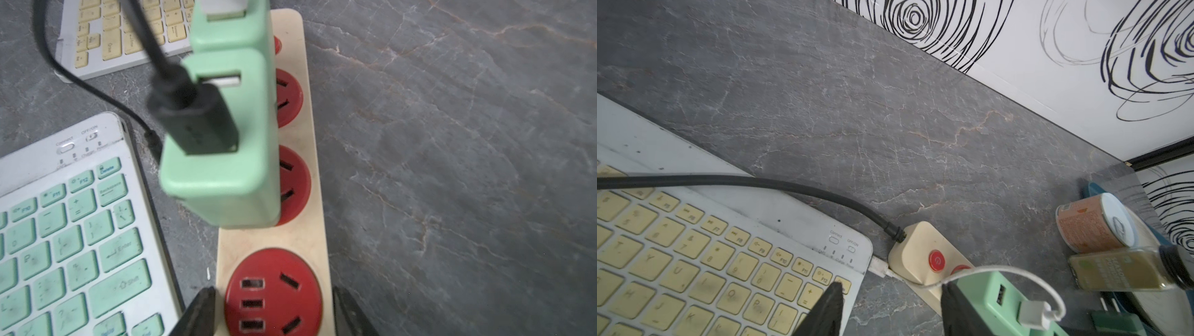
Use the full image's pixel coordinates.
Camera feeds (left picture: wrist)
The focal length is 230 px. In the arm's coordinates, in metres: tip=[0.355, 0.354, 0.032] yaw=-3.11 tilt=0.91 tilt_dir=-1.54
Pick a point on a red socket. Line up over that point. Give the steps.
Red socket: at (274, 305)
Spot straight below the gripper: (275, 299)
Offset right in the image ~ 0.000 m
Offset up in the image ~ -0.002 m
Image right, in the arm's axes = (cos(yaw), sin(yaw)) = (cos(-3.11), sin(-3.11)) = (-1.000, -0.032)
Image up, in the arm's axes = (-sin(yaw), cos(yaw)) = (0.032, -1.000)
Move = offset right * image right + offset up * image up = 0.000 * (-1.000, -0.032) + (-0.002) * (0.032, -1.000) = (0.000, 0.002) m
Goal = tip + move = (0.355, 0.354) + (0.000, 0.002) = (0.355, 0.356) m
Distance to move = sqrt(0.000**2 + 0.002**2) = 0.002 m
Already lined up (within 0.02 m)? 0.002 < 0.02, so yes
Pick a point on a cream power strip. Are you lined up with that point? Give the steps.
Cream power strip: at (304, 242)
Spot straight below the gripper: (275, 299)
Offset right in the image ~ 0.012 m
Offset up in the image ~ 0.020 m
Image right, in the arm's axes = (cos(yaw), sin(yaw)) = (cos(-3.11), sin(-3.11)) = (-1.000, -0.032)
Image up, in the arm's axes = (-sin(yaw), cos(yaw)) = (0.032, -1.000)
Move = offset right * image right + offset up * image up = 0.012 * (-1.000, -0.032) + 0.020 * (0.032, -1.000) = (-0.011, -0.020) m
Goal = tip + move = (0.355, 0.354) + (-0.011, -0.020) = (0.344, 0.334) m
Distance to move = sqrt((-0.011)**2 + (-0.020)**2) = 0.023 m
Lined up (within 0.02 m)? 0.023 >= 0.02, so no
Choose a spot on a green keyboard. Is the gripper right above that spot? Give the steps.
Green keyboard: at (41, 249)
Spot straight below the gripper: (275, 299)
Offset right in the image ~ -0.126 m
Offset up in the image ~ 0.020 m
Image right, in the arm's axes = (cos(yaw), sin(yaw)) = (cos(-3.11), sin(-3.11)) = (-1.000, -0.032)
Image up, in the arm's axes = (-sin(yaw), cos(yaw)) = (0.032, -1.000)
Move = offset right * image right + offset up * image up = -0.126 * (-1.000, -0.032) + 0.020 * (0.032, -1.000) = (0.127, -0.016) m
Goal = tip + move = (0.355, 0.354) + (0.127, -0.016) = (0.482, 0.338) m
Distance to move = sqrt(0.127**2 + (-0.016)**2) = 0.128 m
Lined up (within 0.02 m)? 0.128 >= 0.02, so no
